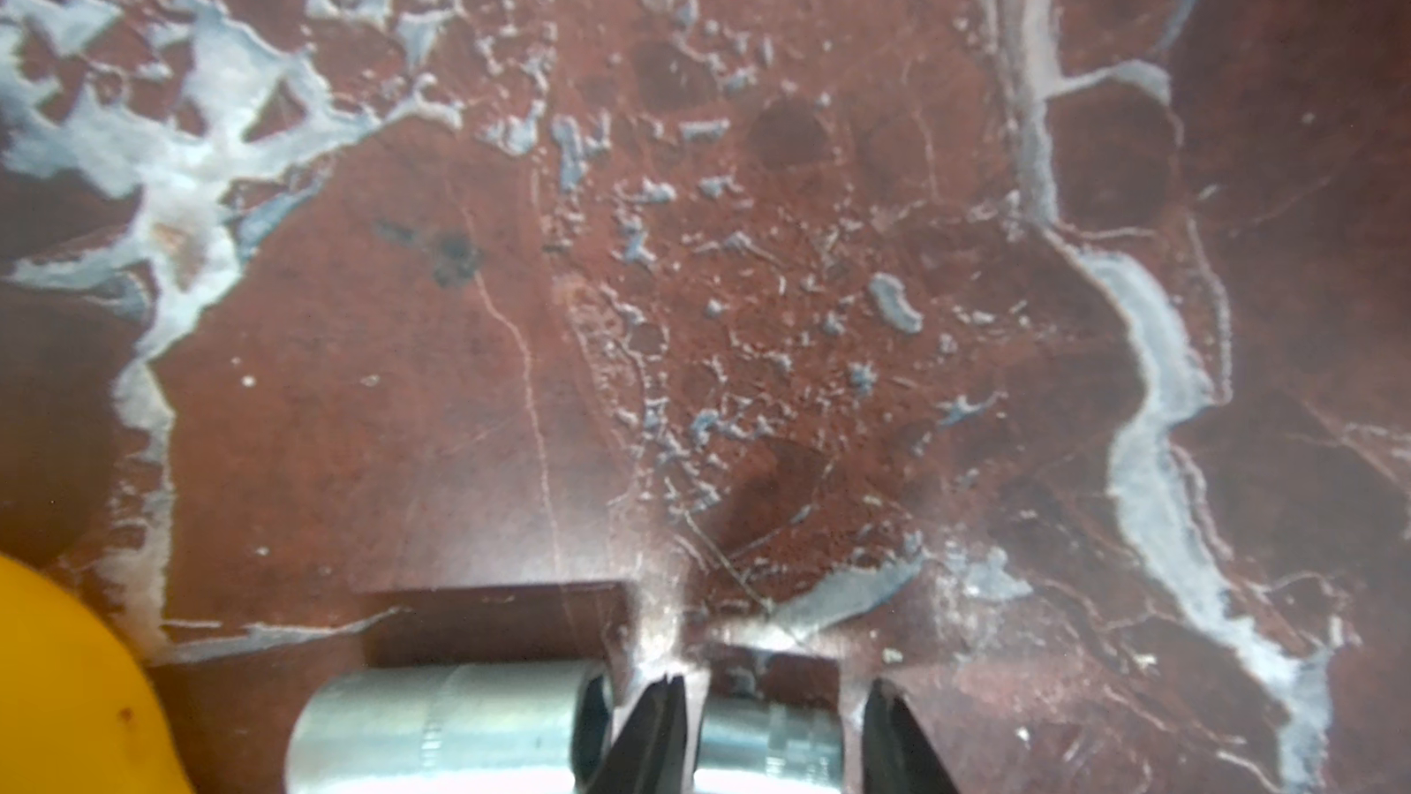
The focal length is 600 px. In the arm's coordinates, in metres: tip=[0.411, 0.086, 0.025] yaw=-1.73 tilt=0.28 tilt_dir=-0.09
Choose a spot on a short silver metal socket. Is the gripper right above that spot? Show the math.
Short silver metal socket: pixel (766, 754)
Where the gripper would land: (770, 711)
Gap right in the image ≈ 0.000 m
Gap up in the image ≈ -0.005 m
Image right, in the arm's axes = (cos(yaw), sin(yaw)) = (cos(-1.73), sin(-1.73)) = (-0.159, -0.987)
Image up, in the arm's axes = (-sin(yaw), cos(yaw)) = (0.987, -0.159)
Move = gap right * image right + gap up * image up = 0.000 * (-0.159, -0.987) + (-0.005) * (0.987, -0.159) = (-0.005, 0.001) m
Target = tip + move = (0.411, 0.086) + (-0.005, 0.001) = (0.406, 0.087) m
Distance to move = sqrt((-0.005)^2 + 0.001^2) = 0.005 m
Lined up (within 0.02 m)? 0.005 < 0.02, so yes
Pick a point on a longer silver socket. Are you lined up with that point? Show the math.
Longer silver socket: pixel (438, 745)
Where the gripper would land: (770, 711)
Gap right in the image ≈ -0.051 m
Gap up in the image ≈ -0.003 m
Image right, in the arm's axes = (cos(yaw), sin(yaw)) = (cos(-1.73), sin(-1.73)) = (-0.159, -0.987)
Image up, in the arm's axes = (-sin(yaw), cos(yaw)) = (0.987, -0.159)
Move = gap right * image right + gap up * image up = -0.051 * (-0.159, -0.987) + (-0.003) * (0.987, -0.159) = (0.005, 0.051) m
Target = tip + move = (0.411, 0.086) + (0.005, 0.051) = (0.416, 0.137) m
Distance to move = sqrt(0.005^2 + 0.051^2) = 0.051 m
Lined up (within 0.02 m)? 0.051 >= 0.02, so no
